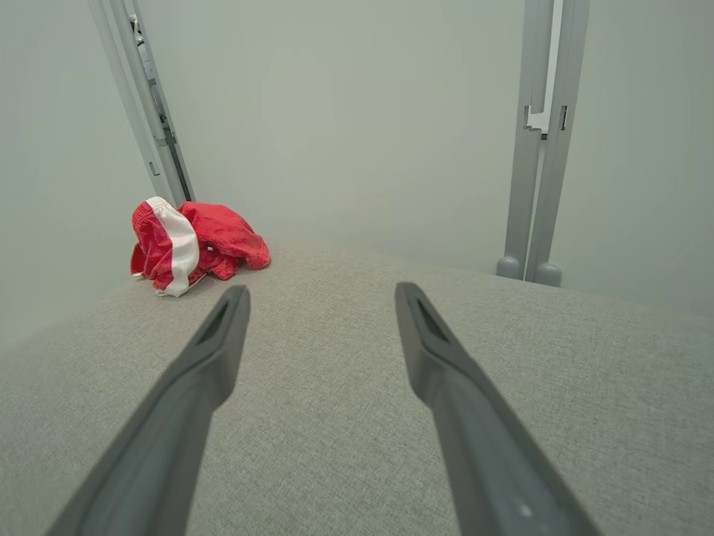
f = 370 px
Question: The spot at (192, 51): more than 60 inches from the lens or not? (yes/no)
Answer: No

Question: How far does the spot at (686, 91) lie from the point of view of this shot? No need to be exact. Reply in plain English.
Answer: It's 20 inches away.

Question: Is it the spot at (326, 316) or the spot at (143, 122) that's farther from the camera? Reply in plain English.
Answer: the spot at (143, 122)

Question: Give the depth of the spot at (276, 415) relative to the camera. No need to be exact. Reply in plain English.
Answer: Depth: 11 inches.

